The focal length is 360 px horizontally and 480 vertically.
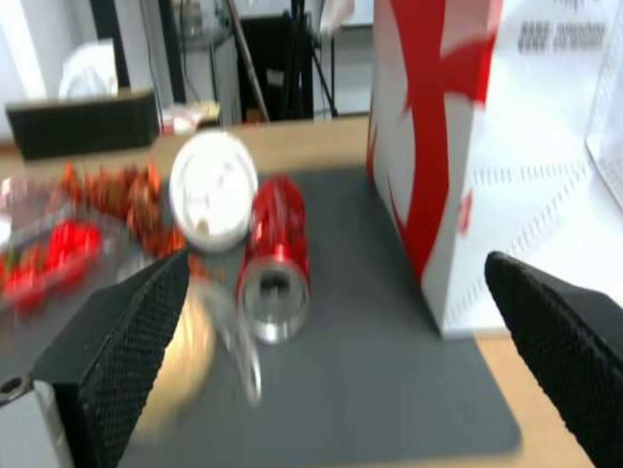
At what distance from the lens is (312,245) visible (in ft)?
1.25

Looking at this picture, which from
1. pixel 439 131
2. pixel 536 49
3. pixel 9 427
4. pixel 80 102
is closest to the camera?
pixel 9 427

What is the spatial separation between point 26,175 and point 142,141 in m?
0.19

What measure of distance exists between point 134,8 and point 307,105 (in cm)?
156.6

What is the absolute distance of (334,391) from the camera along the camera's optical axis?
0.791 ft

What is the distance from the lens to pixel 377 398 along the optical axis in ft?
0.77

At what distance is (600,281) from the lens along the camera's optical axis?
258 millimetres

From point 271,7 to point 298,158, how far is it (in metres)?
2.31

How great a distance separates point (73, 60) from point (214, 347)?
0.64 meters

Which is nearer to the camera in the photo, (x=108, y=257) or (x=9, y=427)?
(x=9, y=427)

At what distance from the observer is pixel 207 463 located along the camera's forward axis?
8.23 inches

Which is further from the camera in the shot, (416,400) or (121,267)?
(121,267)

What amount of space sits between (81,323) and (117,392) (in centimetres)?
1.6

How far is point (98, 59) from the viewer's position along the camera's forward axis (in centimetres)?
67.1

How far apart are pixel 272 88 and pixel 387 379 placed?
8.668ft

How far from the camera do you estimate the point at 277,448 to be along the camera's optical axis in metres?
0.21

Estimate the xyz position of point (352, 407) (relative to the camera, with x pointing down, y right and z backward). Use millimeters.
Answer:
(85, 27, -232)

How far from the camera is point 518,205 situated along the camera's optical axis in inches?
9.35

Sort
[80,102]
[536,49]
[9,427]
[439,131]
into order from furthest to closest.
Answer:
[80,102] > [439,131] > [536,49] > [9,427]

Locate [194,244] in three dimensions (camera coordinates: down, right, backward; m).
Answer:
(0.009, -0.125, -0.378)

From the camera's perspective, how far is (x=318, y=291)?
1.060 ft

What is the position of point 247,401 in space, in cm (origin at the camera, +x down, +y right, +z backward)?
(8.5, -4.3, -23.9)

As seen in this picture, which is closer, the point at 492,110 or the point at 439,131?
the point at 492,110
